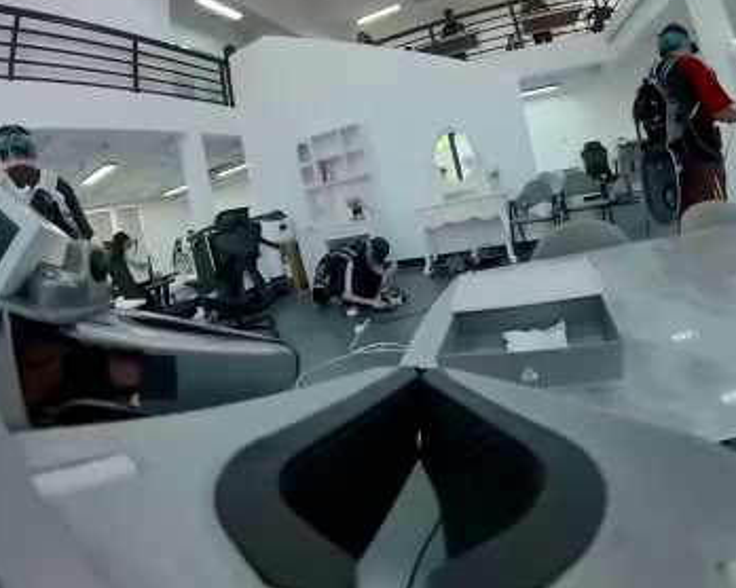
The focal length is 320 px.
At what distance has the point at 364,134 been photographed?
11.425 ft

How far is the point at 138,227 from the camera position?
6.95 metres

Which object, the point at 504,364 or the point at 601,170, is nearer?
the point at 504,364

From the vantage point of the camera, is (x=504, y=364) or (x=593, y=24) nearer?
(x=504, y=364)

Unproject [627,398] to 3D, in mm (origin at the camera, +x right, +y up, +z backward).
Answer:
(279, -134, -292)

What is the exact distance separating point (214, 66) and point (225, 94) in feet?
2.59

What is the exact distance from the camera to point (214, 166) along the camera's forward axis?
651.4 cm

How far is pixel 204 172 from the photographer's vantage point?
12.785 ft

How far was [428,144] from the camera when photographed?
3.23m

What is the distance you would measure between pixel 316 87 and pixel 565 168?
4.31 meters

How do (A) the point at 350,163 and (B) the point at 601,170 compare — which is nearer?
(A) the point at 350,163

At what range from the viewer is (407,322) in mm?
2445

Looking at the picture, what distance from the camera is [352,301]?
113.12 inches

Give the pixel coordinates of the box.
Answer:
(536, 345)

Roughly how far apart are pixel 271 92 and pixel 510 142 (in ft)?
10.72

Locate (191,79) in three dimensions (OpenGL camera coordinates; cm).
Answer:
(-278.5, 298.0, -388.2)

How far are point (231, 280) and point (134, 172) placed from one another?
15.618 ft

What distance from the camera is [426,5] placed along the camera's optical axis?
5315 mm
